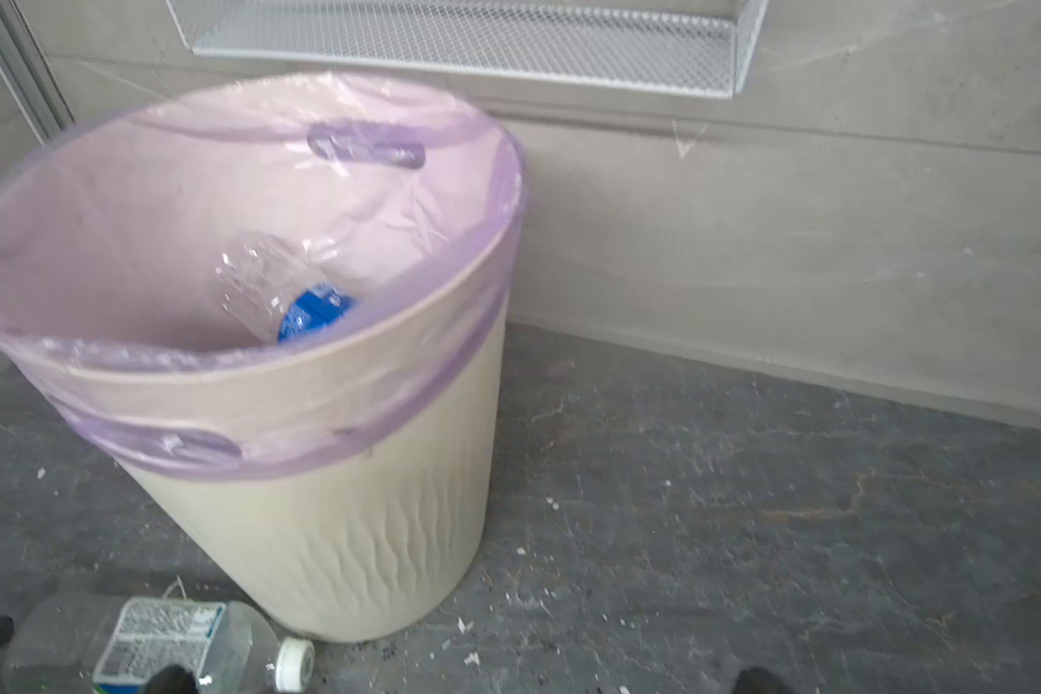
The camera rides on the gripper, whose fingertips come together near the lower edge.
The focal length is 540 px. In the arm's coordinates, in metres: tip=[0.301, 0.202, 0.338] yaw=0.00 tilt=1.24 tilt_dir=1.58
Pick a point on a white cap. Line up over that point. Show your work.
White cap: pixel (293, 667)
Going straight down, the gripper lands: below the picture
Gap right in the picture: about -0.120 m
Gap up in the picture: about 0.097 m
Picture right, in the arm's axes = (cos(yaw), sin(yaw)) = (cos(0.00), sin(0.00)) = (1.000, 0.000)
Picture up, in the arm's axes = (-sin(yaw), cos(yaw)) = (0.000, 1.000)
Move = gap right * picture right + gap up * picture up = -0.120 * (1.000, 0.000) + 0.097 * (0.000, 1.000) = (-0.120, 0.097) m
Goal = tip + move = (0.301, 0.202) + (-0.120, 0.097) = (0.181, 0.299) m
Length of the move = sqrt((-0.120)^2 + 0.097^2) = 0.154 m
Lined up already (within 0.02 m)? 0.154 >= 0.02, so no
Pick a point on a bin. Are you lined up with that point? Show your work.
Bin: pixel (309, 451)
Going straight down, the gripper lands: below the picture
Gap right in the picture: about -0.064 m
Gap up in the picture: about 0.108 m
Picture right, in the arm's axes = (cos(yaw), sin(yaw)) = (cos(0.00), sin(0.00)) = (1.000, 0.000)
Picture up, in the arm's axes = (-sin(yaw), cos(yaw)) = (0.000, 1.000)
Move = gap right * picture right + gap up * picture up = -0.064 * (1.000, 0.000) + 0.108 * (0.000, 1.000) = (-0.064, 0.108) m
Goal = tip + move = (0.301, 0.202) + (-0.064, 0.108) = (0.237, 0.310) m
Length of the move = sqrt((-0.064)^2 + 0.108^2) = 0.126 m
Lined up (within 0.02 m)? 0.126 >= 0.02, so no
